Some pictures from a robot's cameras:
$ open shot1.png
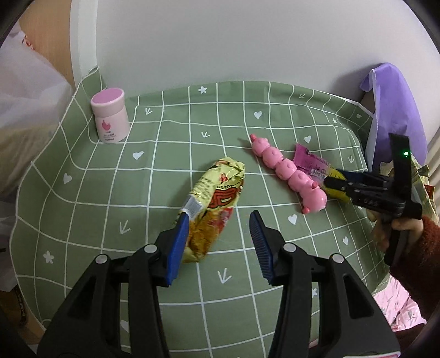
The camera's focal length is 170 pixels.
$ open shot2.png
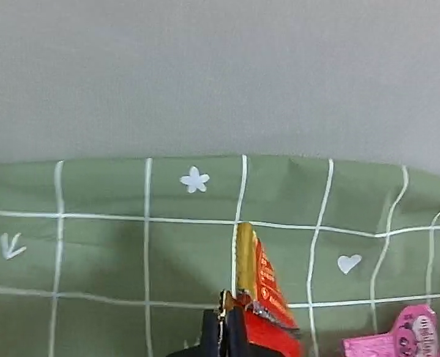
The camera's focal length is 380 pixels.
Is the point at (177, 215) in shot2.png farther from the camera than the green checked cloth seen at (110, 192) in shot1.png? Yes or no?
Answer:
yes
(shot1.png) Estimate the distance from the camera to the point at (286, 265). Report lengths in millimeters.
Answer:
69
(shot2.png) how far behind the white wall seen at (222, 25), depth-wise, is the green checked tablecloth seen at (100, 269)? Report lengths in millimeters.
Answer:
42
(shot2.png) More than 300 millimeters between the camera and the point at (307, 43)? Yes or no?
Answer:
no
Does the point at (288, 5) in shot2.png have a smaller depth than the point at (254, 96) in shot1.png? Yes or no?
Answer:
yes
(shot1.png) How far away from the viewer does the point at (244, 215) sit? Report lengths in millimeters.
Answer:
189
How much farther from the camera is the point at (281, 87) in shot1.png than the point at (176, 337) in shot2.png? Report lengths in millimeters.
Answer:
92
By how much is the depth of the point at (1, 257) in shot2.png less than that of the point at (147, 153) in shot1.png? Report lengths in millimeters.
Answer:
40
